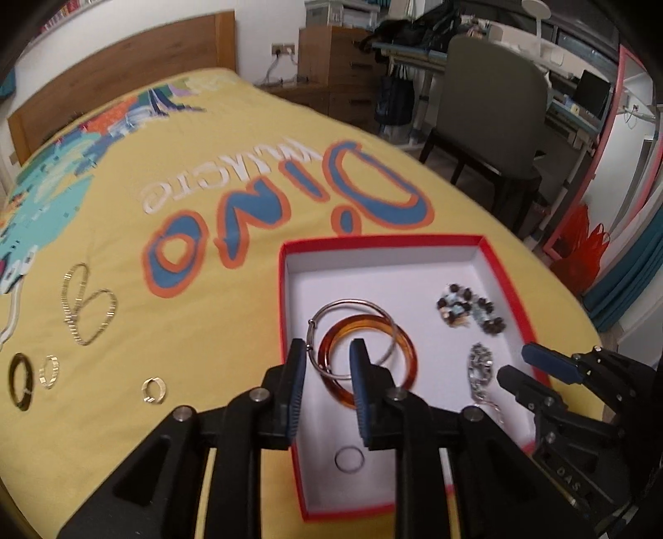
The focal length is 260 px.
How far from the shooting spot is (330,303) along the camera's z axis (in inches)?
8.50

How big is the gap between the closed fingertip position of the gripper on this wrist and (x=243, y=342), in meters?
0.09

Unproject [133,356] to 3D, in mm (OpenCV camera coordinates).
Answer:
(-166, 66, 163)

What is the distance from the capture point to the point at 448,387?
0.17 m

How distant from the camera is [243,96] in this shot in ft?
2.35

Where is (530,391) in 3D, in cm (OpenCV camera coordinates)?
(12.8, 7.0, 11.1)

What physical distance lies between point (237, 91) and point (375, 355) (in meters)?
1.09

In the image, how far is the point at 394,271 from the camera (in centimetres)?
23.7

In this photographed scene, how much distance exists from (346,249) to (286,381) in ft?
0.49

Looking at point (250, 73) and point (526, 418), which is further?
point (250, 73)

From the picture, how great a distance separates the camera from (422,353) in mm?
192

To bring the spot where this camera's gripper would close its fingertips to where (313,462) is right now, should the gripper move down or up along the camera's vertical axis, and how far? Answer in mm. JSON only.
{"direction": "down", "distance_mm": 90}

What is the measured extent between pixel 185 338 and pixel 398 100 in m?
1.63

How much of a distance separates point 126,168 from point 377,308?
1.811ft

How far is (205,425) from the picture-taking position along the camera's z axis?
0.222ft

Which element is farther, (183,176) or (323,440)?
(183,176)

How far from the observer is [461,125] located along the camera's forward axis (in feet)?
2.25

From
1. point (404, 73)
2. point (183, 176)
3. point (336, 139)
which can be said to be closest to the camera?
point (183, 176)

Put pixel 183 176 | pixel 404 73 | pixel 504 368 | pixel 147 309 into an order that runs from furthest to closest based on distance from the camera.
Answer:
pixel 404 73, pixel 183 176, pixel 147 309, pixel 504 368

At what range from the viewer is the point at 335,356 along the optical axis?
188 millimetres

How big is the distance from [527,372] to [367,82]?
175.8cm

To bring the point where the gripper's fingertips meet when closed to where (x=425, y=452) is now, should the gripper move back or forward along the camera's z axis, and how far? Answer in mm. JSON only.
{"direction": "back", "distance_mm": 78}

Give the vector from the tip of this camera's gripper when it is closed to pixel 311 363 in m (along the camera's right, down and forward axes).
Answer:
(-0.012, 0.028, 0.052)

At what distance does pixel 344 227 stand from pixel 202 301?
15.8cm

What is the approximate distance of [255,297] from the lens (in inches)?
8.39

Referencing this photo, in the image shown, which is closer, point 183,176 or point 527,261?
point 527,261

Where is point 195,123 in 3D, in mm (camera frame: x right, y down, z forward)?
(-355, -419, 520)
